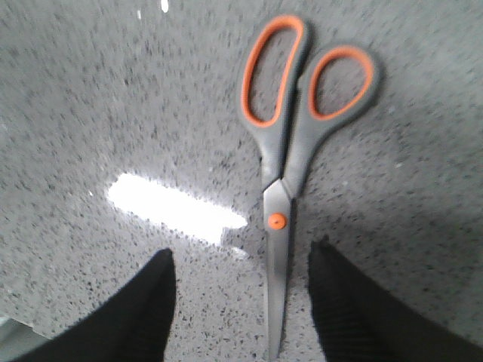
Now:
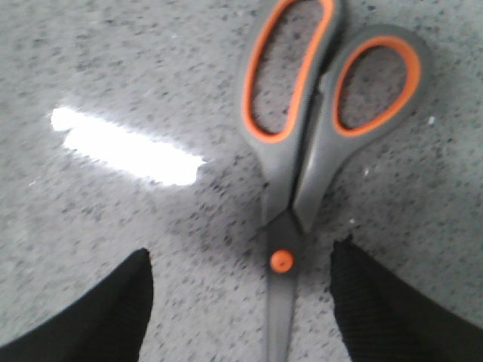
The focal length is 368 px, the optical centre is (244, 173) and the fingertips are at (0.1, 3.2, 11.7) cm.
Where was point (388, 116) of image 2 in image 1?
[354, 102]
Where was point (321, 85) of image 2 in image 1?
[299, 83]
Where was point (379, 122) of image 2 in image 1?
[347, 107]
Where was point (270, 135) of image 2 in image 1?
[263, 122]
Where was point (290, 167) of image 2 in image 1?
[279, 145]
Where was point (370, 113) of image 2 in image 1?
[340, 105]
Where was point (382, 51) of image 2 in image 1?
[346, 60]
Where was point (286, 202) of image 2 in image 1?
[278, 172]
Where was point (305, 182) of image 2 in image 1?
[292, 156]
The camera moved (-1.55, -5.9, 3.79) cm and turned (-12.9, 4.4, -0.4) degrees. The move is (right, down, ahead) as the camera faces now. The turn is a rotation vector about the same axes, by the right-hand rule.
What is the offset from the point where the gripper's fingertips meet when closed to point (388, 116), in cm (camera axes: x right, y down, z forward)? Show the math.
Match in image 1: (354, 102)
Lens distortion: small
Corrected for the turn = (354, 102) rotated by (12.9, -4.4, 0.4) degrees = (331, 14)
Shift in y = 14 - 116 = -102 px
Pixels from centre = 14 - 173 = -159 px
Depth = (focal length × move down - pixels from centre × move ahead) / shift = (368 × (-5.9) - (-159) × 3.79) / (-102) = (-2171.2 - (-602.61)) / (-102) = -1568.59 / (-102) = 15.4 cm
Right of the camera = (x - centre x) × depth / focal length = (388 - 244) × 15.4 / 368 = 6.0 cm
Down from the camera = (y - centre y) × depth / focal length = (116 - 173) × 15.4 / 368 = -2.4 cm
Offset = (right, down, depth) - fingertips = (6.0, -2.4, 15.4) - (0.1, 3.2, 11.7) = (5.9, -5.6, 3.7) cm
Is that point where the fingertips would close? no
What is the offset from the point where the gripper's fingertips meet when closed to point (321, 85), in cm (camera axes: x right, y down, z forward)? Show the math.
Match in image 1: (299, 83)
Lens distortion: small
Corrected for the turn = (299, 83) rotated by (12.9, -4.4, 0.4) degrees = (275, -10)
Shift in y = -10 - 85 = -95 px
Pixels from centre = -10 - 173 = -183 px
Depth = (focal length × move down - pixels from centre × move ahead) / shift = (368 × (-5.9) - (-183) × 3.79) / (-95) = (-2171.2 - (-693.57)) / (-95) = -1477.63 / (-95) = 15.6 cm
Right of the camera = (x - centre x) × depth / focal length = (321 - 244) × 15.6 / 368 = 3.3 cm
Down from the camera = (y - centre y) × depth / focal length = (85 - 173) × 15.6 / 368 = -3.7 cm
Offset = (right, down, depth) - fingertips = (3.3, -3.7, 15.6) - (0.1, 3.2, 11.7) = (3.2, -6.9, 3.9) cm
Is that point where the fingertips would close? no
